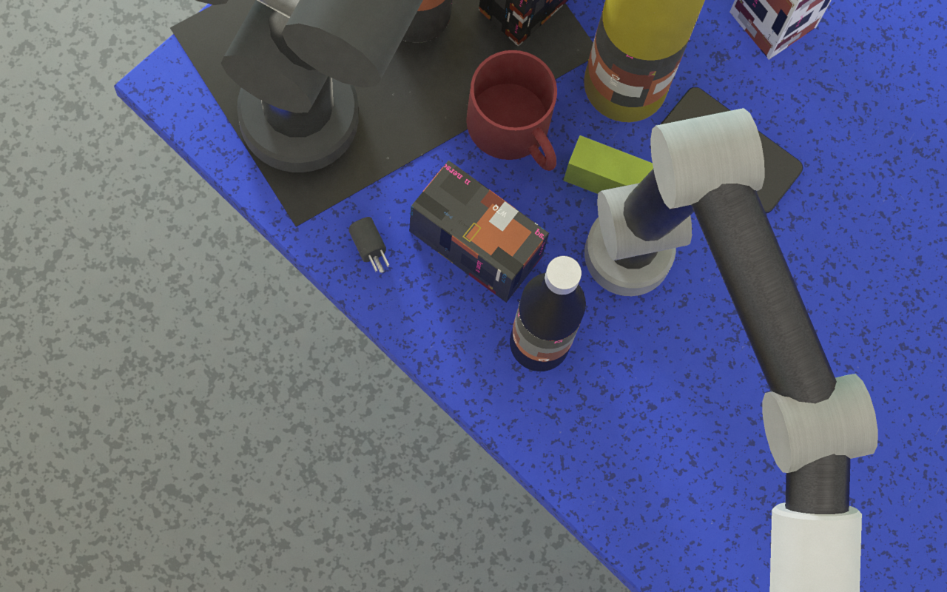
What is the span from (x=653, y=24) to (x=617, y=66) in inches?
4.39

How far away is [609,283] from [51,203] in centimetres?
102.9

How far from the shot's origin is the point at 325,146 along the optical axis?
1781 millimetres

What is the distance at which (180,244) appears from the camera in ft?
8.15

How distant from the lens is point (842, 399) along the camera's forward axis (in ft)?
4.67

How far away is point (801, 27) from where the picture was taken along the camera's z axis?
1845mm

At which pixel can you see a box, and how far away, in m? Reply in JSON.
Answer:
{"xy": [477, 231], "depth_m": 1.720}

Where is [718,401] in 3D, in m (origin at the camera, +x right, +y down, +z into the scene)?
(0.242, 0.104, 1.765)

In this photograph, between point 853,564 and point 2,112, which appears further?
point 2,112

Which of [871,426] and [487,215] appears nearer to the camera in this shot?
[871,426]

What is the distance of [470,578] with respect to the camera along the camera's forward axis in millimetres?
2373

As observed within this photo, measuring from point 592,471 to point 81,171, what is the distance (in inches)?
42.28

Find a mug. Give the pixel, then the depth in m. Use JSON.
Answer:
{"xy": [513, 107], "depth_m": 1.837}

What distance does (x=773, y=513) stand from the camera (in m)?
1.45

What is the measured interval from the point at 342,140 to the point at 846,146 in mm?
521

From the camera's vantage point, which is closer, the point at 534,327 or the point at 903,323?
the point at 534,327

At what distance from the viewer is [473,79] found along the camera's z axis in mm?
1761

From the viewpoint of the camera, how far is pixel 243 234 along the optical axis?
2.49m

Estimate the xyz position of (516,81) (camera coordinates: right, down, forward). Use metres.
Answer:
(0.044, -0.220, 1.837)
